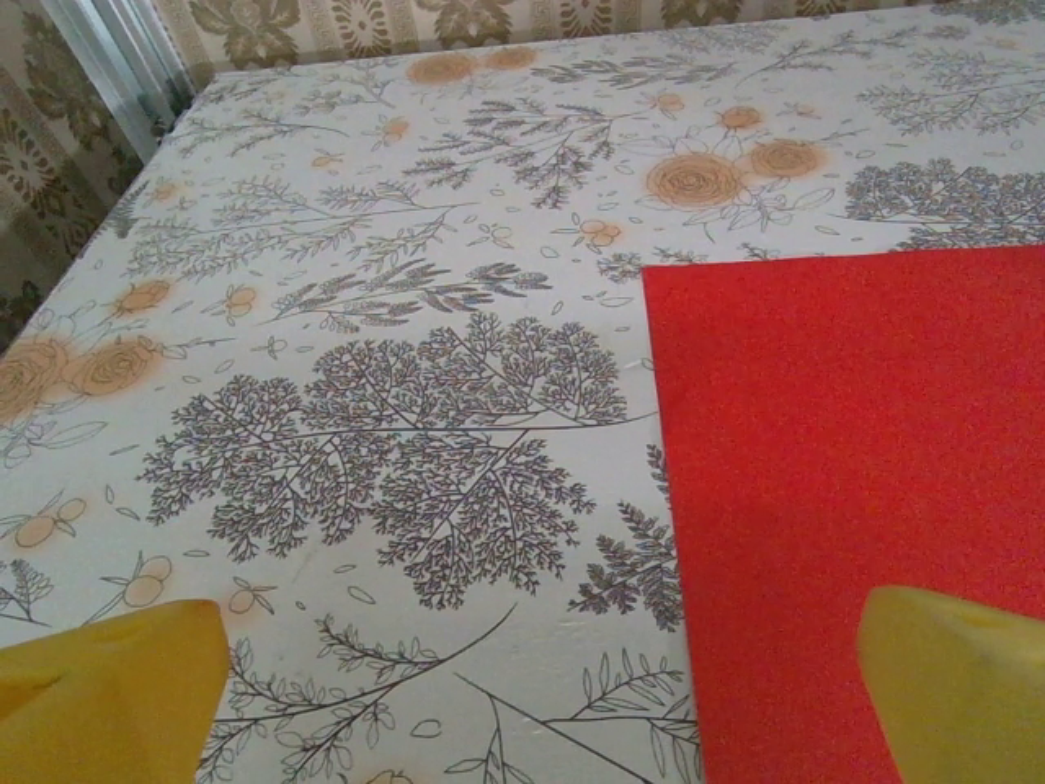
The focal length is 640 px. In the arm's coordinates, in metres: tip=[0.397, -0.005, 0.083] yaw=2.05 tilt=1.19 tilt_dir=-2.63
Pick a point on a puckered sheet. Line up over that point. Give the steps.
Puckered sheet: at (332, 392)
Spot straight below the gripper: (568, 741)
Offset right in the picture ≈ -0.076 m
Offset up in the picture ≈ 0.109 m
Picture right, in the arm's axes = (cos(yaw), sin(yaw)) = (cos(2.05), sin(2.05)) = (-0.461, 0.887)
Picture up, in the arm's axes = (-sin(yaw), cos(yaw)) = (-0.887, -0.461)
Move = offset right * picture right + offset up * picture up = -0.076 * (-0.461, 0.887) + 0.109 * (-0.887, -0.461) = (-0.062, -0.118) m
Target = tip + move = (0.397, -0.005) + (-0.062, -0.118) = (0.335, -0.123) m
Length of the move = sqrt((-0.062)^2 + (-0.118)^2) = 0.133 m
Lined up already (within 0.02 m)? 0.133 >= 0.02, so no
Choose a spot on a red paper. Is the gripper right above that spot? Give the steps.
Red paper: at (854, 400)
Spot straight below the gripper: (568, 741)
Offset right in the picture ≈ 0.091 m
Offset up in the picture ≈ 0.088 m
Picture right, in the arm's axes = (cos(yaw), sin(yaw)) = (cos(2.05), sin(2.05)) = (-0.461, 0.887)
Picture up, in the arm's axes = (-sin(yaw), cos(yaw)) = (-0.887, -0.461)
Move = offset right * picture right + offset up * picture up = 0.091 * (-0.461, 0.887) + 0.088 * (-0.887, -0.461) = (-0.120, 0.040) m
Target = tip + move = (0.397, -0.005) + (-0.120, 0.040) = (0.277, 0.035) m
Length of the move = sqrt((-0.120)^2 + 0.040^2) = 0.126 m
Lined up (within 0.02 m)? 0.126 >= 0.02, so no
